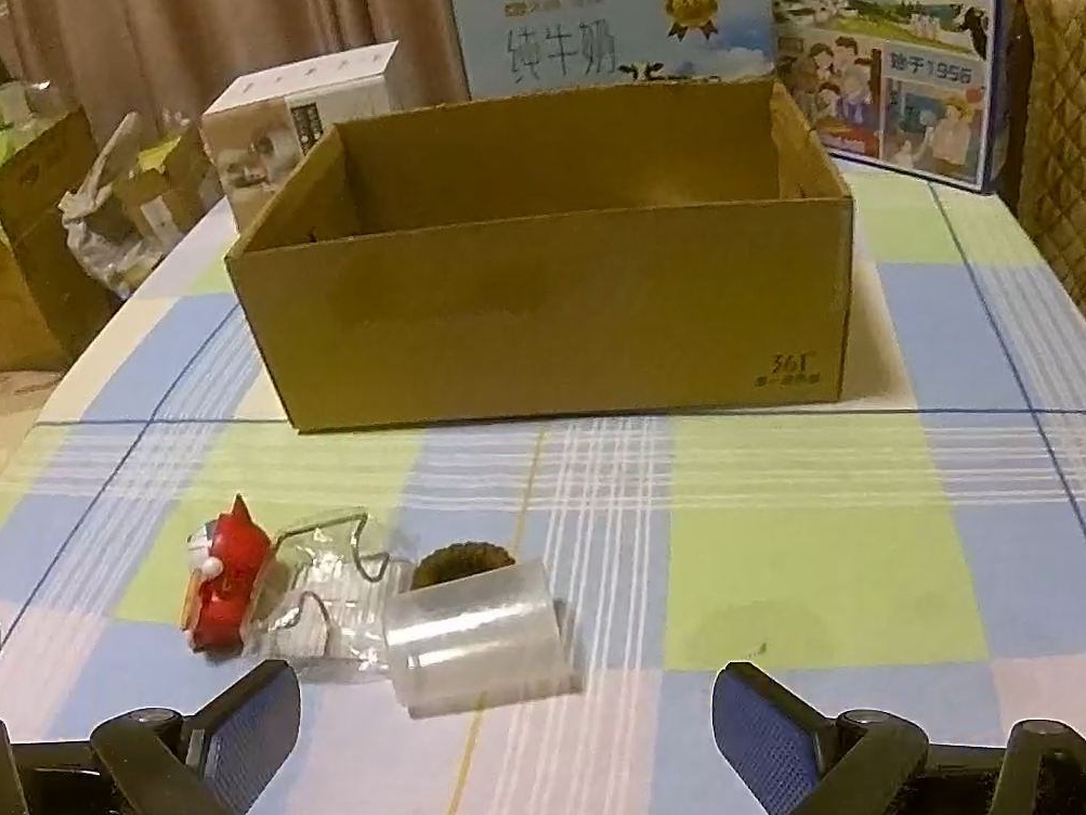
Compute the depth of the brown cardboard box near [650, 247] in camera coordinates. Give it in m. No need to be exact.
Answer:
approx. 0.38 m
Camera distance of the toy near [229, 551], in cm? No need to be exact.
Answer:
approx. 37 cm
